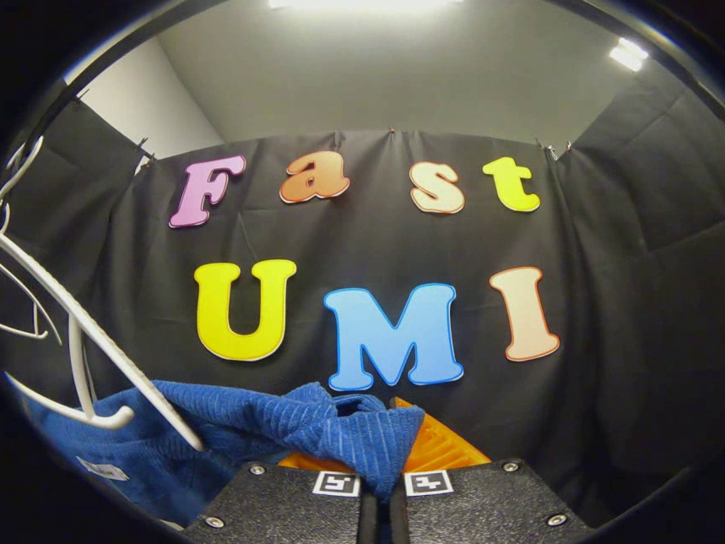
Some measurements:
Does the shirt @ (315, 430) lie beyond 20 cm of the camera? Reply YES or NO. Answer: NO
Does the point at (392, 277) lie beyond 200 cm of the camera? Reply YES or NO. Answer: NO
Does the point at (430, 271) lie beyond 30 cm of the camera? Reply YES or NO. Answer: YES
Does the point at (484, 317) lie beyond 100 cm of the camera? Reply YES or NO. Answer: NO
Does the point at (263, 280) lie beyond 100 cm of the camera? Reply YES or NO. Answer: NO
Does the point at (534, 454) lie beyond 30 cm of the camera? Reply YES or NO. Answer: YES
